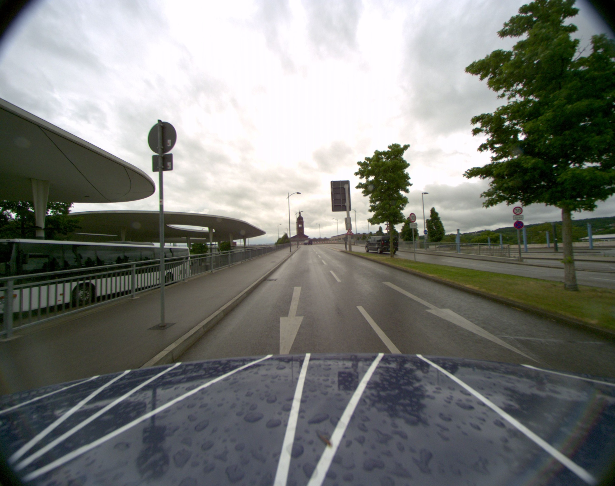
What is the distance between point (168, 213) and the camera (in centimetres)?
2573

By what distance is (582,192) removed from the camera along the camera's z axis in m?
4.80

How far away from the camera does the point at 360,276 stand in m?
9.69

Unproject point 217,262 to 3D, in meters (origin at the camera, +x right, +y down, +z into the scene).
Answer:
(-4.93, 0.95, 11.75)

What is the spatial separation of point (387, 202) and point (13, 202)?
98.6 ft

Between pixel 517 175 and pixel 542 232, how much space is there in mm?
77413

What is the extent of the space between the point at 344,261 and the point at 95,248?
47.2 ft

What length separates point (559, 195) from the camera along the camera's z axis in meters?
5.12

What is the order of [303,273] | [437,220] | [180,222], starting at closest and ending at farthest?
[303,273] < [437,220] < [180,222]

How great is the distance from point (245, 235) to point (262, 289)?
46341 mm

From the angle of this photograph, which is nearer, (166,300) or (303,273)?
(166,300)

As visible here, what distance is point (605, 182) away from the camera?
4449 mm

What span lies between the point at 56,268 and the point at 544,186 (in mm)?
17444

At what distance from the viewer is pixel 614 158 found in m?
4.93

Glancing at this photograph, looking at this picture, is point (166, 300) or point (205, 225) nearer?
point (166, 300)

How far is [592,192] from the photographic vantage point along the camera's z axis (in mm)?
4883

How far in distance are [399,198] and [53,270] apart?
18029mm

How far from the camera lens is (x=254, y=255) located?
65.2 feet

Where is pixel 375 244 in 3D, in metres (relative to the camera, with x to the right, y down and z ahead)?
(7.44, -0.13, 23.94)

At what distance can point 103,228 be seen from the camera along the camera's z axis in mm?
30323

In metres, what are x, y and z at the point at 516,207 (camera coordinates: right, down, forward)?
(5.73, -1.05, 5.96)

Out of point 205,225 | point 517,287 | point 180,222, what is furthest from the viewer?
point 205,225

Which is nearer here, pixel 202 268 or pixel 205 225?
pixel 202 268
